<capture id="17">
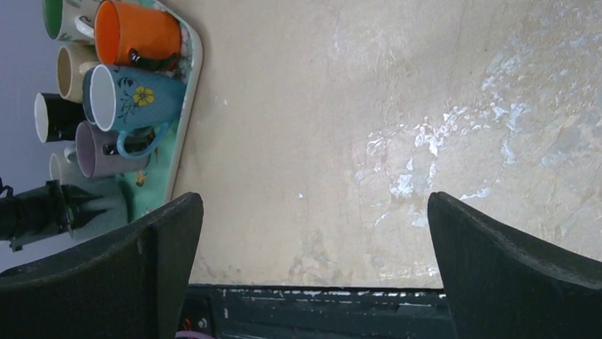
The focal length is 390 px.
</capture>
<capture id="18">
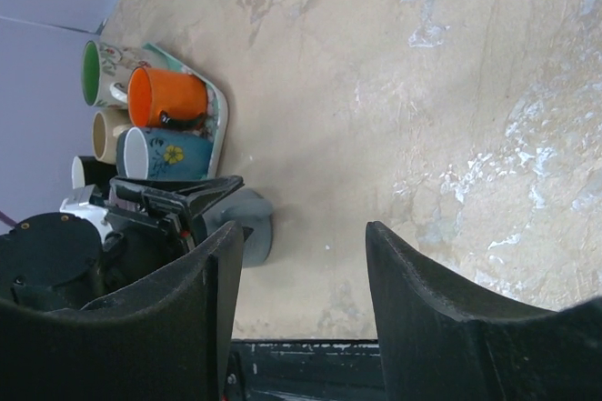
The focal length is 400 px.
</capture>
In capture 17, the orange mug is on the left.
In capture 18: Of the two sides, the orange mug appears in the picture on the left.
